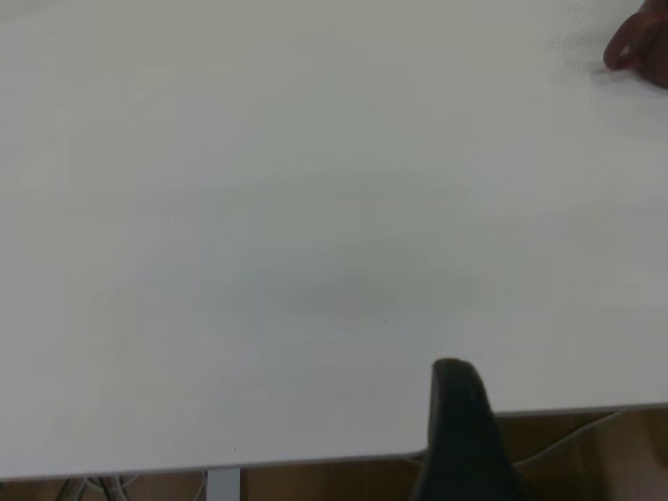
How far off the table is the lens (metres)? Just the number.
0.455
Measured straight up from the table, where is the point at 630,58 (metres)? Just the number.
0.019
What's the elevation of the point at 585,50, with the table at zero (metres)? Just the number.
0.000
